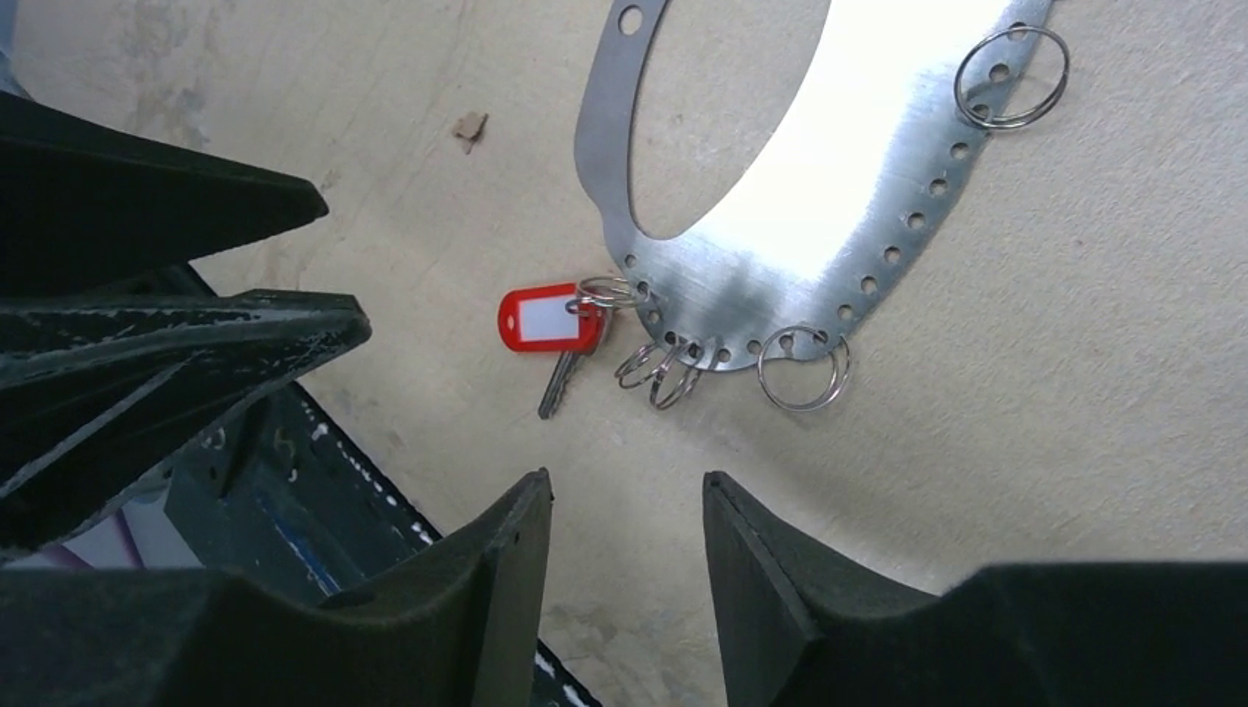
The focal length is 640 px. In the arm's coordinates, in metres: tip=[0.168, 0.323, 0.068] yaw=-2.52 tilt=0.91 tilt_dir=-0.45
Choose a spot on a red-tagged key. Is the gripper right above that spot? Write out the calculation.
Red-tagged key: pixel (539, 327)
Going straight down, the gripper lands at: (724, 482)
Error right in the picture ≈ -0.063 m
Error up in the picture ≈ 0.050 m
Picture right, in the arm's axes = (cos(yaw), sin(yaw)) = (cos(-2.52), sin(-2.52)) = (-0.813, -0.582)
Picture up, in the arm's axes = (-sin(yaw), cos(yaw)) = (0.582, -0.813)
Move = error right * picture right + error up * picture up = -0.063 * (-0.813, -0.582) + 0.050 * (0.582, -0.813) = (0.080, -0.004) m
Goal = tip + move = (0.168, 0.323) + (0.080, -0.004) = (0.248, 0.319) m
Distance to move = sqrt(0.080^2 + (-0.004)^2) = 0.080 m
Lined up (within 0.02 m)? 0.080 >= 0.02, so no
